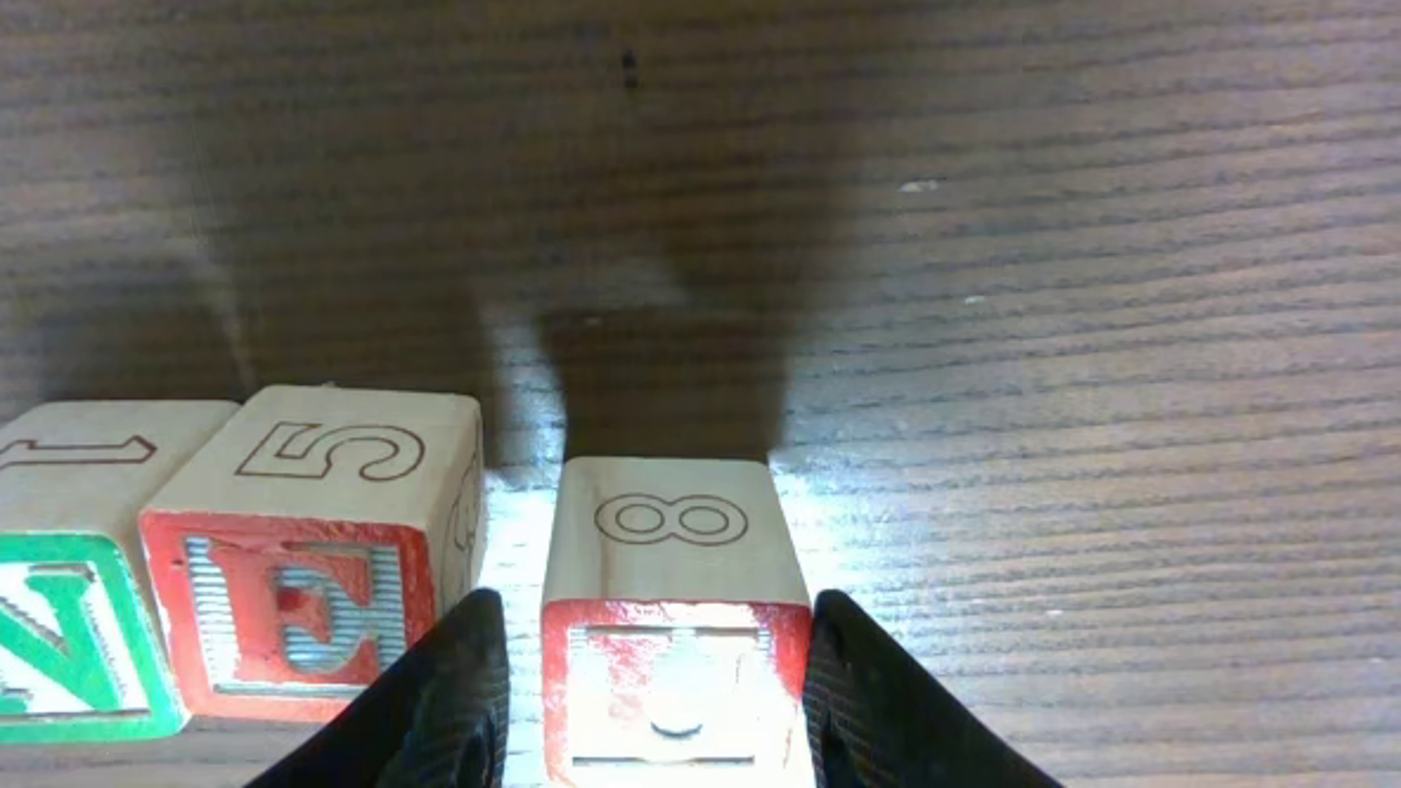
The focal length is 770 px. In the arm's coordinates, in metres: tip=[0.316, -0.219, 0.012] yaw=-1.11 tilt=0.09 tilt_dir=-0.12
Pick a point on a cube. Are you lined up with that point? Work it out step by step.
Cube: at (678, 614)
Where the gripper would land: (642, 634)
Gap right in the image ≈ 0.004 m
Gap up in the image ≈ 0.013 m
Image right, in the arm's axes = (cos(yaw), sin(yaw)) = (cos(-1.11), sin(-1.11)) = (0.445, -0.896)
Image up, in the arm's axes = (-sin(yaw), cos(yaw)) = (0.896, 0.445)
Move = gap right × image right + gap up × image up = 0.004 × (0.445, -0.896) + 0.013 × (0.896, 0.445) = (0.013, 0.002) m
Goal = tip + move = (0.316, -0.219) + (0.013, 0.002) = (0.329, -0.217) m
Distance to move = √(0.013² + 0.002²) = 0.013 m
Lined up (within 0.02 m)? 0.013 < 0.02, so yes
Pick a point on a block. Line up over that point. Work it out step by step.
Block: at (24, 656)
Where the gripper would land: (642, 634)
Gap right in the image ≈ -0.068 m
Gap up in the image ≈ 0.005 m (as if seen from straight overhead; perspective puts the point's pixel below the landing spot)
Image right, in the arm's axes = (cos(yaw), sin(yaw)) = (cos(-1.11), sin(-1.11)) = (0.445, -0.896)
Image up, in the arm's axes = (-sin(yaw), cos(yaw)) = (0.896, 0.445)
Move = gap right × image right + gap up × image up = -0.068 × (0.445, -0.896) + 0.005 × (0.896, 0.445) = (-0.026, 0.063) m
Goal = tip + move = (0.316, -0.219) + (-0.026, 0.063) = (0.290, -0.156) m
Distance to move = √((-0.026)² + 0.063²) = 0.068 m
Lined up before moving (within 0.02 m)? 0.068 ≥ 0.02, so no
